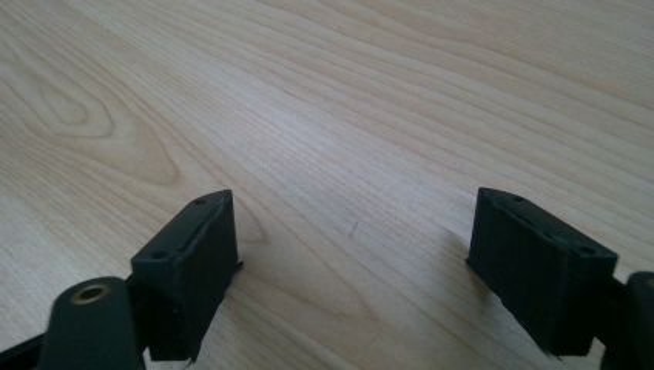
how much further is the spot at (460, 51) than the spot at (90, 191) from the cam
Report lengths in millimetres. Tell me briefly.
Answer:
With the spot at (90, 191) set to zero depth, the spot at (460, 51) sits at 37 mm.
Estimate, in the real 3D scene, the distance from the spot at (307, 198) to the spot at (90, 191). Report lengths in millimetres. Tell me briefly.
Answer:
Measured in 3D, the distance from the spot at (307, 198) to the spot at (90, 191) is 76 mm.
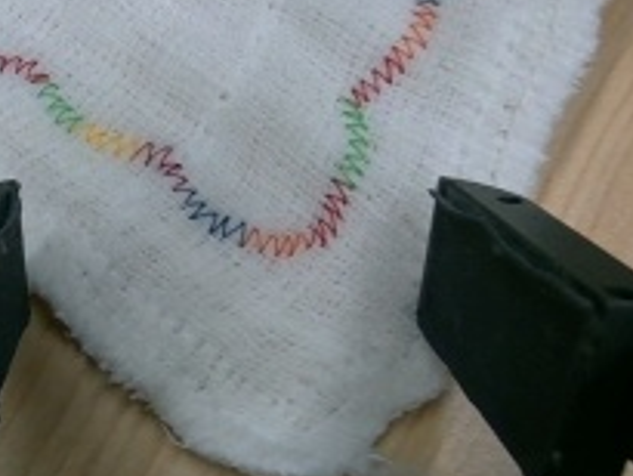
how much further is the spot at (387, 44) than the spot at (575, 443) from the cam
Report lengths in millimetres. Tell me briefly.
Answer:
With the spot at (575, 443) set to zero depth, the spot at (387, 44) sits at 58 mm.
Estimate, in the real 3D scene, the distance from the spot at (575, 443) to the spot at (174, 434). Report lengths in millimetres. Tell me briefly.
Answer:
Measured in 3D, the distance from the spot at (575, 443) to the spot at (174, 434) is 52 mm.
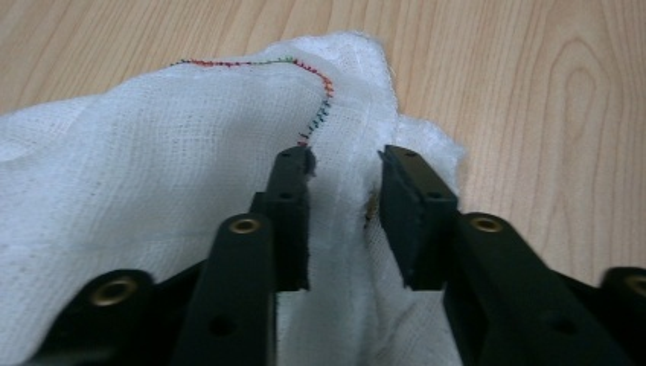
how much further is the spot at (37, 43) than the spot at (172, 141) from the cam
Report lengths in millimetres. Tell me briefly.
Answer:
With the spot at (172, 141) set to zero depth, the spot at (37, 43) sits at 49 mm.
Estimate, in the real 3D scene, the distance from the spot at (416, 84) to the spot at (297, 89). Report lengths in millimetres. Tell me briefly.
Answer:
Measured in 3D, the distance from the spot at (416, 84) to the spot at (297, 89) is 48 mm.
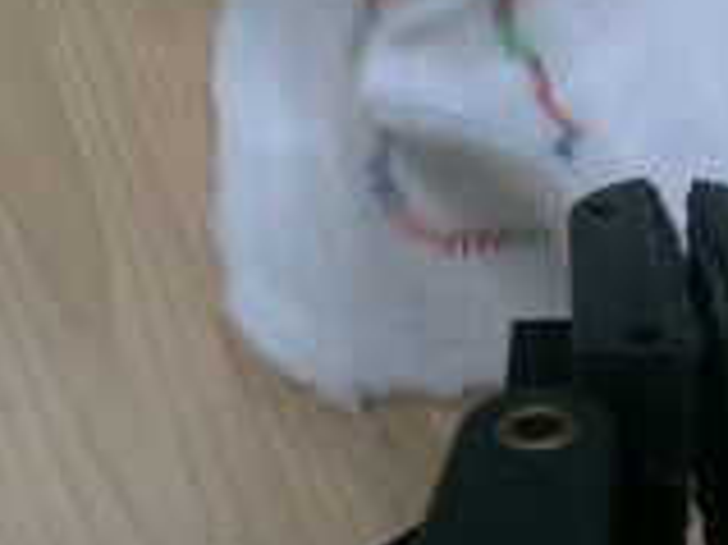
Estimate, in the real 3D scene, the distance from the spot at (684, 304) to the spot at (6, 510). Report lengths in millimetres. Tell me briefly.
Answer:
Measured in 3D, the distance from the spot at (684, 304) to the spot at (6, 510) is 109 mm.
